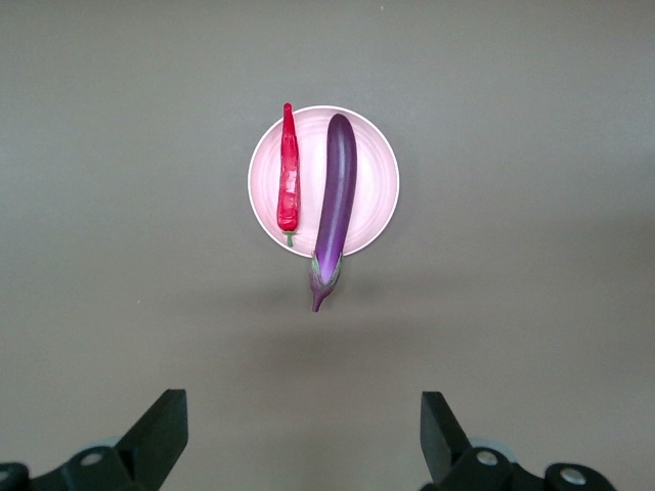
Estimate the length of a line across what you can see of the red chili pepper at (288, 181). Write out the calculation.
Physical span ≈ 18.0 cm
Edges: (288, 103), (288, 246)
Apparent span = 246 - 103 = 143 px
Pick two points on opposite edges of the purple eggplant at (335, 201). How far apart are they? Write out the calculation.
Physical span ≈ 23.0 cm
Edges: (324, 299), (346, 118)
Apparent span = √((346 - 324)² + (299 - 118)²) = 182 px
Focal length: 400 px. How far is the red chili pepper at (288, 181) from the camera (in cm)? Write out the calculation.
Distance from the camera = focal length · physical span / apparent span = 400 · 18.0 / 143 = 50.3 cm
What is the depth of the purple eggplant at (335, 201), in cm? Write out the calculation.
Distance from the camera = focal length · physical span / apparent span = 400 · 23.0 / 182 = 50.5 cm
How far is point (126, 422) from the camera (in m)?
0.589
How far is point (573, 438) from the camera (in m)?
0.586
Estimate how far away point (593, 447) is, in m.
0.587
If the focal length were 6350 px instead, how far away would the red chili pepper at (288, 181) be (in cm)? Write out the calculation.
Distance from the camera = focal length · physical span / apparent span = 6350 · 18.0 / 143 = 799.3 cm
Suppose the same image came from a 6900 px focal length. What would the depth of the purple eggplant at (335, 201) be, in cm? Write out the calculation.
Distance from the camera = focal length · physical span / apparent span = 6900 · 23.0 / 182 = 872.0 cm
